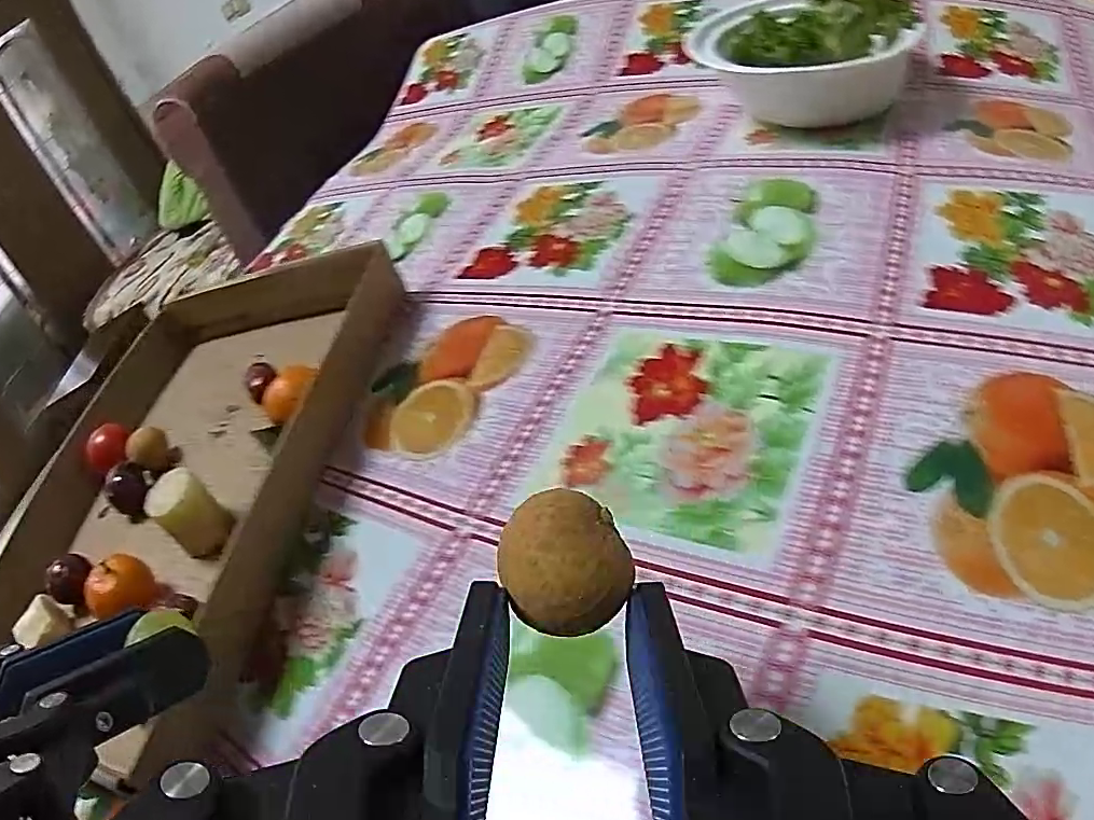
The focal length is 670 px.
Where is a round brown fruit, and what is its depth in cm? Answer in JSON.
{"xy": [567, 572], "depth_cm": 11.2}
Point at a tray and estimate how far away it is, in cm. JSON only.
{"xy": [287, 467], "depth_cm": 25.9}
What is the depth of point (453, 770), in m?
0.070
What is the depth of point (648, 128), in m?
0.413
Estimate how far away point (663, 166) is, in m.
0.368
